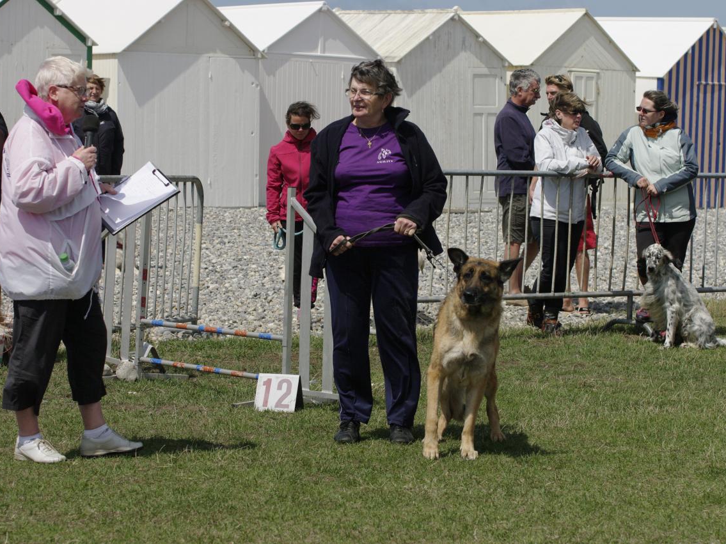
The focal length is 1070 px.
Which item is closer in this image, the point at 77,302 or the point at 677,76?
the point at 77,302

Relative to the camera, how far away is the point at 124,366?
757cm

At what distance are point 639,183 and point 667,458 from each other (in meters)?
4.12

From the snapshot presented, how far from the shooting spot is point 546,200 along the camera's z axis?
9683 millimetres

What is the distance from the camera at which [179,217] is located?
16244 millimetres

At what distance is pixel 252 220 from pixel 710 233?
891 centimetres

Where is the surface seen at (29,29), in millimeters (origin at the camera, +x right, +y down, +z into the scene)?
(-5879, -4280, 18800)

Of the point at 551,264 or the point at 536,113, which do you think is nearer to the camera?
the point at 551,264

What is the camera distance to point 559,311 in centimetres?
1032

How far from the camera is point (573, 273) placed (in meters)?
13.5

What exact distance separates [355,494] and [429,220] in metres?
1.52

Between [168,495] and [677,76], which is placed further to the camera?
[677,76]

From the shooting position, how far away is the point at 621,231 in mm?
19385

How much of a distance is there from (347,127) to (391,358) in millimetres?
1274

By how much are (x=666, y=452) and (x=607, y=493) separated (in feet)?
2.98

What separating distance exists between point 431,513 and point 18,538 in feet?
5.62

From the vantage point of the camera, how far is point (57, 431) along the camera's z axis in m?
6.01

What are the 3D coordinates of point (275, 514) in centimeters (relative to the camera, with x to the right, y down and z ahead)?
(-38, 105, 460)

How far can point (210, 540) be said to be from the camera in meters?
4.28

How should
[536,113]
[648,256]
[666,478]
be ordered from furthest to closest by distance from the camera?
[536,113]
[648,256]
[666,478]

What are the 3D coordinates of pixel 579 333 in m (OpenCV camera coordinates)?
(1.97, 0.56, 9.76)

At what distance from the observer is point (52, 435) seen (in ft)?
19.5

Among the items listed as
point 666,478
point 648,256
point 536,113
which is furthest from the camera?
point 536,113
